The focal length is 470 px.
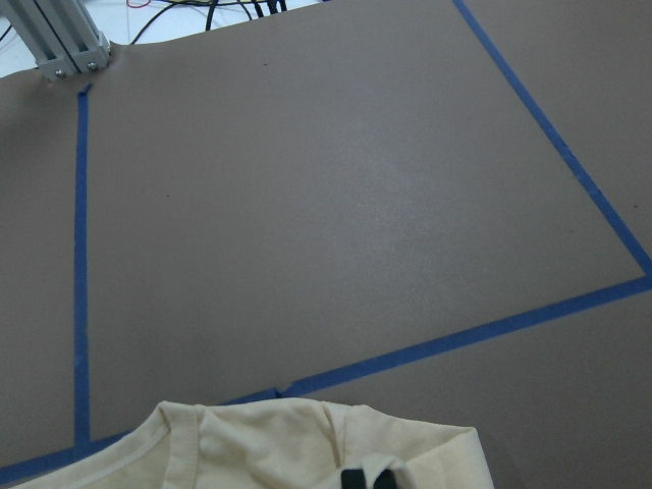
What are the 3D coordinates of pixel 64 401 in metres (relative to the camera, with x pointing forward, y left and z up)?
(0.312, 0.174, -0.106)

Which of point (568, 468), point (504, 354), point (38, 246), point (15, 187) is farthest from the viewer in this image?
point (15, 187)

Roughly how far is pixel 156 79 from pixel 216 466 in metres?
0.37

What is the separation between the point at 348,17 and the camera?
502 mm

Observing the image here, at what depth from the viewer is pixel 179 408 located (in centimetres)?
29.4

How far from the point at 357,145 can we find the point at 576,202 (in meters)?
0.18

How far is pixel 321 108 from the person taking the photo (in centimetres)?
43.4

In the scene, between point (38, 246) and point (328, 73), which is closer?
point (38, 246)

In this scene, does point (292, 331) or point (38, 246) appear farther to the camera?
point (38, 246)

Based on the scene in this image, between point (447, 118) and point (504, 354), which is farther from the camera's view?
point (447, 118)

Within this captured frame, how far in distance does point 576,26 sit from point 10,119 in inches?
22.29

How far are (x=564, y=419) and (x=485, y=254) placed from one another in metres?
0.12

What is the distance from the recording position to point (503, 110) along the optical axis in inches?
16.26

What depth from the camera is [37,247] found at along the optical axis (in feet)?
1.25

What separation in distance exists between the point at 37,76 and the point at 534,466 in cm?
56.7

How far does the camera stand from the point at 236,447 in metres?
0.29

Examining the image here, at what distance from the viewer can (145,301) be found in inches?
13.65

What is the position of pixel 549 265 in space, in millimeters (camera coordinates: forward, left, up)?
(332, -157, -16)

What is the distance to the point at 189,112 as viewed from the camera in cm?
44.8

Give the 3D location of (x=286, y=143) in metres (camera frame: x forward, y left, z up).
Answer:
(0.416, 0.036, 0.088)

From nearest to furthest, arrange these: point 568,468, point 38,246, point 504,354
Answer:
point 568,468
point 504,354
point 38,246

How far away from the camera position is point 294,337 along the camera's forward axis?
322 mm

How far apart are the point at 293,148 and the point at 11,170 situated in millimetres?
261
